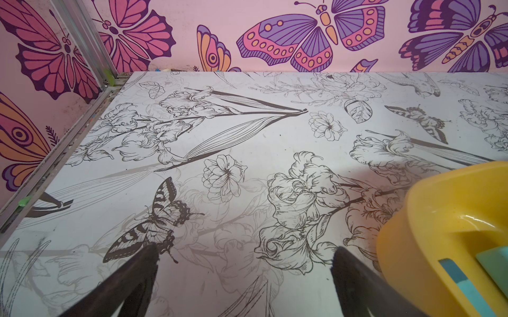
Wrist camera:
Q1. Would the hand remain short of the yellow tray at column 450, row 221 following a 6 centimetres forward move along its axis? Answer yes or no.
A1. Yes.

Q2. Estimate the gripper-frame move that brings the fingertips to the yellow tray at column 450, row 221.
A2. Right: 20.6 centimetres; down: 5.0 centimetres; forward: 7.1 centimetres.

